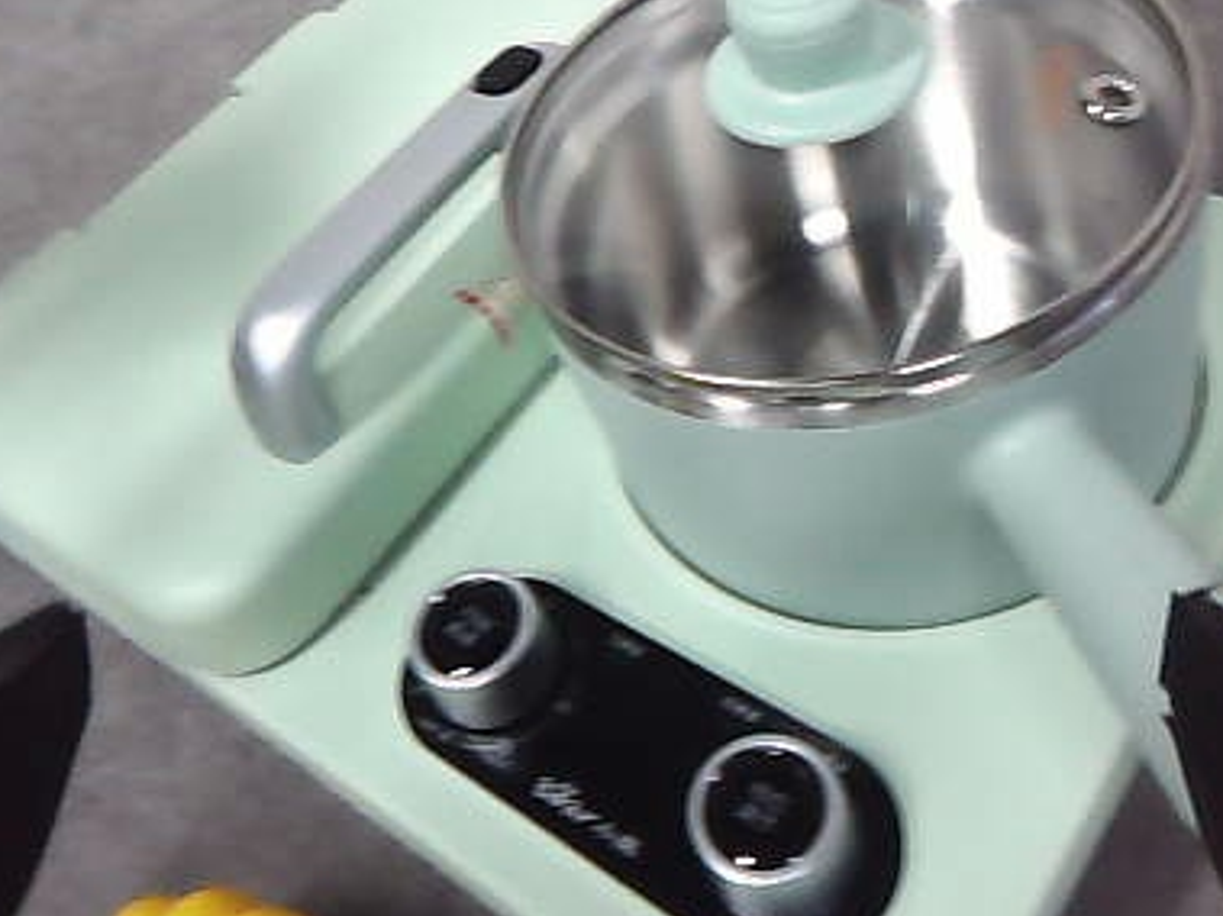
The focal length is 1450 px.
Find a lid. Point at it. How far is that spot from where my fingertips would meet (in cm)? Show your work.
Where the fingertips would meet: pixel (634, 648), depth ≈ 12.3 cm
Lid: pixel (866, 159), depth ≈ 30.0 cm
Forward = object depth - fingertip depth = 30.0 - 12.3 = 17.7 cm
Right of the fingertips ≈ 4.9 cm
Down from the fingertips ≈ -5.8 cm
Distance = sqrt(forward^2 + right^2 + down^2) = sqrt(17.7^2 + 4.9^2 + (-5.8)^2) = 19.3 cm
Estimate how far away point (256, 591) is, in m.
0.36
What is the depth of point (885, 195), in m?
0.30
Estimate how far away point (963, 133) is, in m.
0.30
